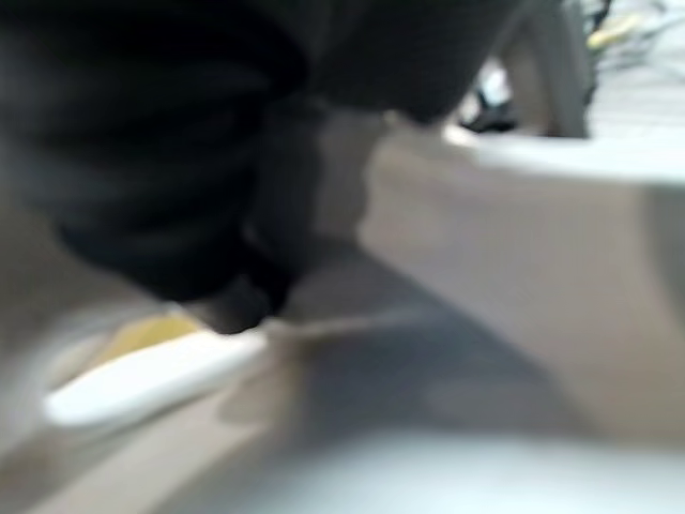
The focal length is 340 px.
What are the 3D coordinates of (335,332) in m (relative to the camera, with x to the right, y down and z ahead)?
(0.003, 0.020, 0.112)

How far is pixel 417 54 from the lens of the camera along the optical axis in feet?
0.220

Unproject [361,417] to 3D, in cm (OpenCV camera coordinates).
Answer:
(1.0, 4.2, 9.8)

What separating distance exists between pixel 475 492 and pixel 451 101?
89mm

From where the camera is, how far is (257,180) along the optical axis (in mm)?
82

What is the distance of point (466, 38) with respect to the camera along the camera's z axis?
66mm

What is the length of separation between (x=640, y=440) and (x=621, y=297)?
3.1 centimetres

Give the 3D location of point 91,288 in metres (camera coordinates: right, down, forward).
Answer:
(-0.053, 0.003, 0.076)

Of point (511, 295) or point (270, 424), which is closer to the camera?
point (511, 295)

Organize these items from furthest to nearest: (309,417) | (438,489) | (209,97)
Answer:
(309,417) > (438,489) > (209,97)

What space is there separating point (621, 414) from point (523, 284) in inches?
1.40

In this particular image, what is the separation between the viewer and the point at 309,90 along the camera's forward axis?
2.82 inches

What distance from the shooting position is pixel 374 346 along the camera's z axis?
106 millimetres

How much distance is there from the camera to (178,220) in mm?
63

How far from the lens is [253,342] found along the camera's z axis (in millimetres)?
125

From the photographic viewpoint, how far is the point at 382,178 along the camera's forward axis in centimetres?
8.3

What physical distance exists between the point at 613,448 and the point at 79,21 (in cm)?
12.1

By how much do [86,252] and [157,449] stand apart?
72mm

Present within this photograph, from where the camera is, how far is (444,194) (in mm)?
80

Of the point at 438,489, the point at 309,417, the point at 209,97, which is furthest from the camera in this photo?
the point at 309,417

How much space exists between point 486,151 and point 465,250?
0.023 meters

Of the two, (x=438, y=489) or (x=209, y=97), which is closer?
(x=209, y=97)
